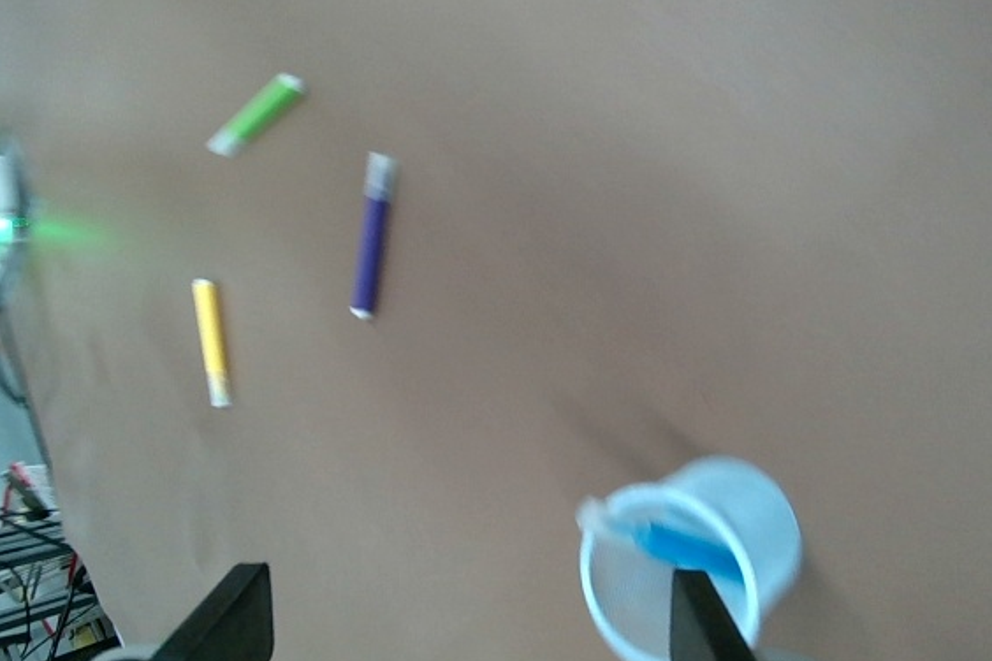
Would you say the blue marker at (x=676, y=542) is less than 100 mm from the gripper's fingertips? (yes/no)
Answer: no
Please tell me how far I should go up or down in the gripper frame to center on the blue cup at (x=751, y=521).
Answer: down: 53 mm
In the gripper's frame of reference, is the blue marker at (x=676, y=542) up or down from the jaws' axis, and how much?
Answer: down: 64 mm
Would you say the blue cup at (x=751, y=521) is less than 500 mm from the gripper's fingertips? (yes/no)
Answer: yes
